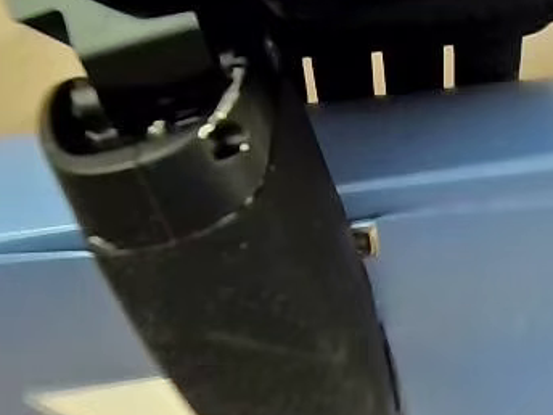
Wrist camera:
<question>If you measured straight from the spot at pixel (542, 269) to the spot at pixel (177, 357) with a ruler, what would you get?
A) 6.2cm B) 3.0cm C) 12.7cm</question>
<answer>A</answer>
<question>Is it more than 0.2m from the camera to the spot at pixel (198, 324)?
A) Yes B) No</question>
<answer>B</answer>
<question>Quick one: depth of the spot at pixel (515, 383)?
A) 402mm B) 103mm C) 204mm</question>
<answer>B</answer>
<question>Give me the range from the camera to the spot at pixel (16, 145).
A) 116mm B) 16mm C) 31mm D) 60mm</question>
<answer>A</answer>
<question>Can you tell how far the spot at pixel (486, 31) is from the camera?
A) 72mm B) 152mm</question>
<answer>A</answer>
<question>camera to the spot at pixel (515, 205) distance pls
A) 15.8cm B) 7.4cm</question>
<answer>B</answer>
